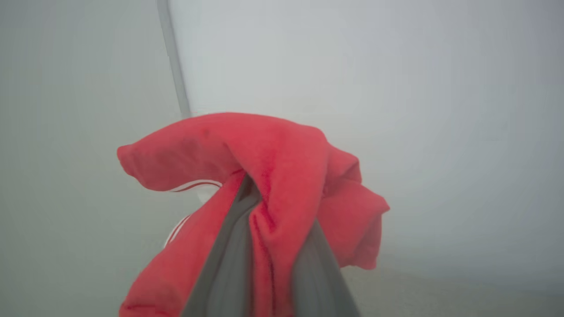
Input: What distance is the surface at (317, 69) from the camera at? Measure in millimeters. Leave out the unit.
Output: 448
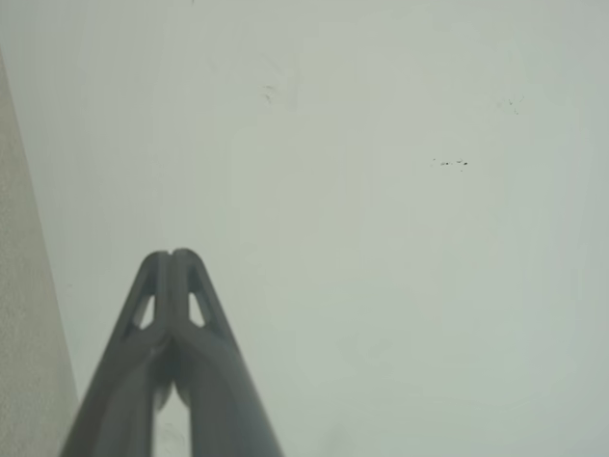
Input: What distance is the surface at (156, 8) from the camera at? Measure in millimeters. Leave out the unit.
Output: 492
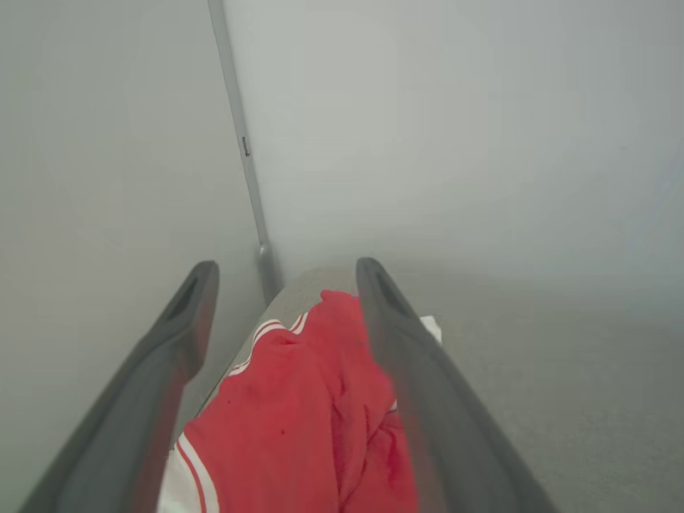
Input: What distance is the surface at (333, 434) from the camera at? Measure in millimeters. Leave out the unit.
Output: 258
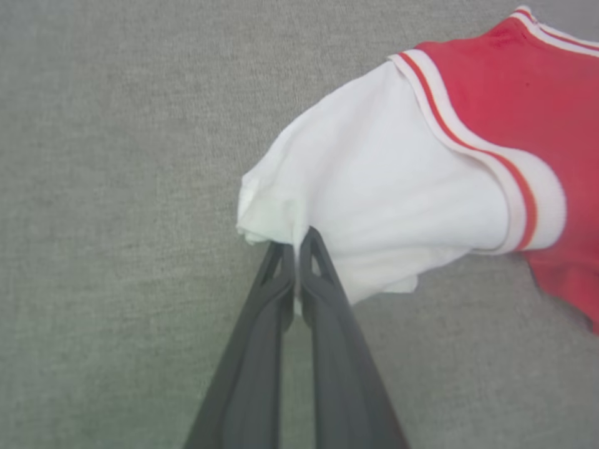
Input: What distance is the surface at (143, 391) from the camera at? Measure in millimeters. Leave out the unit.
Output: 120
